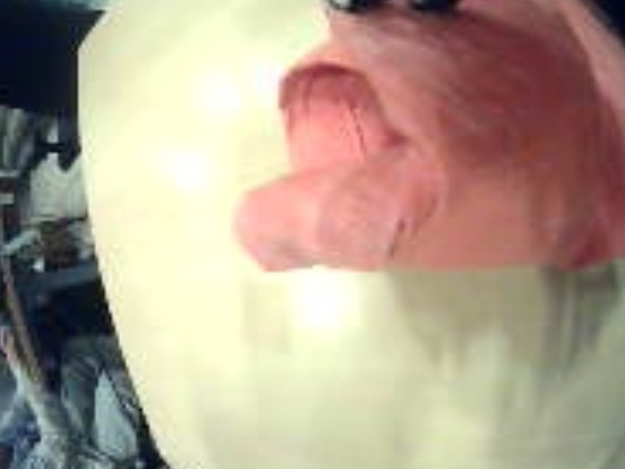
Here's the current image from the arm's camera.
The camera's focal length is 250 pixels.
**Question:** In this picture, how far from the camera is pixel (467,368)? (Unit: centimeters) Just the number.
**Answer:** 11.6

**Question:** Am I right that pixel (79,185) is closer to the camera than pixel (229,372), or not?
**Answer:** No.

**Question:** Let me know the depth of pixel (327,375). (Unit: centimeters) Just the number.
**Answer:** 14.3

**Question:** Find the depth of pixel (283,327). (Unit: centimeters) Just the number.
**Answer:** 15.2

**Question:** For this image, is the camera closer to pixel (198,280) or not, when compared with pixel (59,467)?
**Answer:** Yes.

